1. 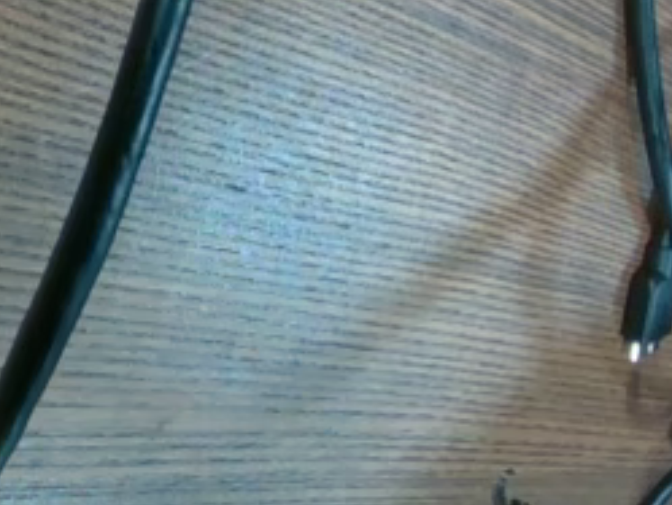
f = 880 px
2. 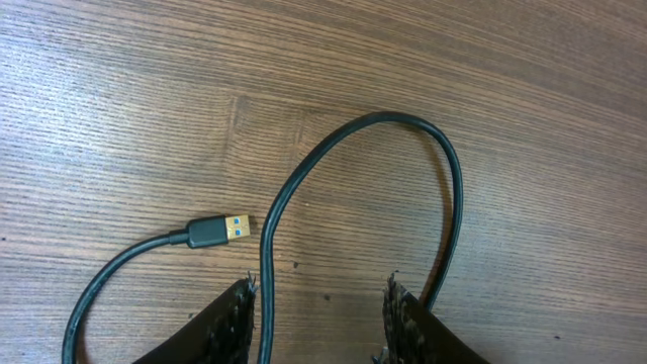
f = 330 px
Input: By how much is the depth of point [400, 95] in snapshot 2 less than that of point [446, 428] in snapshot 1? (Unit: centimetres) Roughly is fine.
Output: 3 cm.
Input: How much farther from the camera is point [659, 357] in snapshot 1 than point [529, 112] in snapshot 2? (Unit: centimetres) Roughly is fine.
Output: 7 cm.
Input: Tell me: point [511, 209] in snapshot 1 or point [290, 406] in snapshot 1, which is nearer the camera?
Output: Point [290, 406] in snapshot 1.
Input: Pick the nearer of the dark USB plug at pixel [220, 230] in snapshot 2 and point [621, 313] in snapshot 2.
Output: The dark USB plug at pixel [220, 230] in snapshot 2.
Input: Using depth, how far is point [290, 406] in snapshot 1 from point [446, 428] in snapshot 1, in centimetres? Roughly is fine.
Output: Around 6 cm.
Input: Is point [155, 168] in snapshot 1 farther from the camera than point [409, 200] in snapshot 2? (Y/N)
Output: N.
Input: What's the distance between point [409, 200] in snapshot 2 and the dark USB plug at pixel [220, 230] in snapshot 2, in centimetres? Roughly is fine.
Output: Around 11 cm.
